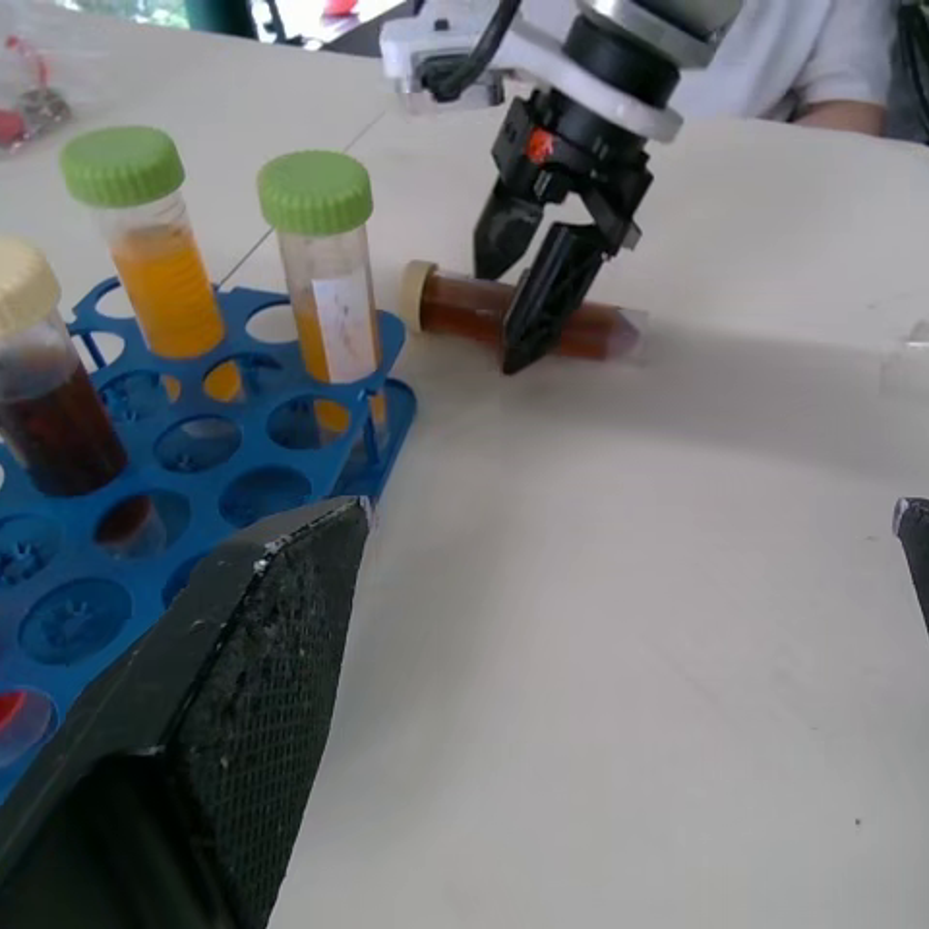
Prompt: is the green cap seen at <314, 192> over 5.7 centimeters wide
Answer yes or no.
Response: No.

